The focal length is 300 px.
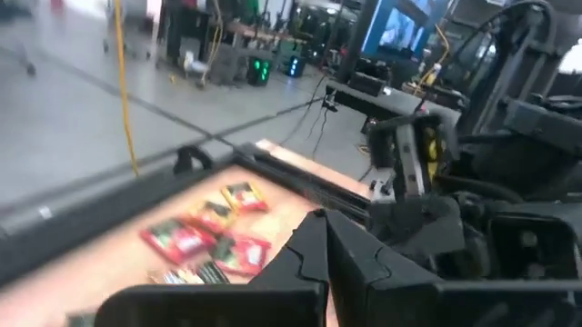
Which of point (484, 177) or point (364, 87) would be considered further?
point (364, 87)

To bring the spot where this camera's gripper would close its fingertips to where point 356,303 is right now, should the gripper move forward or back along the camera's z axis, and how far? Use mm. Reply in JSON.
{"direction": "back", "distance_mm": 42}

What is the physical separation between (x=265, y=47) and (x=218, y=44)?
3.015ft

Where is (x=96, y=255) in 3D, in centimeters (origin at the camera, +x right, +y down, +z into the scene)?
(-21.8, 9.9, 32.3)

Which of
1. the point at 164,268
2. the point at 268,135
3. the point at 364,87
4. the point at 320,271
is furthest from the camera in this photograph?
the point at 268,135

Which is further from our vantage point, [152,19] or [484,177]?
[152,19]

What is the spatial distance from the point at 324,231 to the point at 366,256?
1.9cm

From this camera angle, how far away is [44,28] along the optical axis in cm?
413.1

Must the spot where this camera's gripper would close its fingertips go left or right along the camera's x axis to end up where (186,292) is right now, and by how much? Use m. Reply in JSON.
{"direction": "left", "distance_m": 0.023}

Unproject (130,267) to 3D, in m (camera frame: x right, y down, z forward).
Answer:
(-0.180, 0.112, 0.323)

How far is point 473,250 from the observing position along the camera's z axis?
0.578 feet

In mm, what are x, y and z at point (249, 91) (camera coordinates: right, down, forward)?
(-671, -1153, 4514)

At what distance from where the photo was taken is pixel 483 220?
0.600 feet

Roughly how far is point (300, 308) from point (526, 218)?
19.2 centimetres

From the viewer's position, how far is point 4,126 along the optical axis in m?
1.904

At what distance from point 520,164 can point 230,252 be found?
0.319 meters

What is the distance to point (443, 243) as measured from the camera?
0.543 feet

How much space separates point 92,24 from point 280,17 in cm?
338.3

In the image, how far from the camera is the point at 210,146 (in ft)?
8.351

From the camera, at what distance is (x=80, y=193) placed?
1585 mm

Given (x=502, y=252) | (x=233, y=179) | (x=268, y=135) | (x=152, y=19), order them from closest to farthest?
(x=502, y=252) < (x=233, y=179) < (x=268, y=135) < (x=152, y=19)

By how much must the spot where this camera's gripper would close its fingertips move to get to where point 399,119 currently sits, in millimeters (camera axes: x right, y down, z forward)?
(61, -51, 87)

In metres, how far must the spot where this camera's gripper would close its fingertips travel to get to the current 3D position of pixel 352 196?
0.493

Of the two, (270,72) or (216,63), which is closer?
(216,63)

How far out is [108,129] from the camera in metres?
2.278

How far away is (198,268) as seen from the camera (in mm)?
345

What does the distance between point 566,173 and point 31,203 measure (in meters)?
1.924
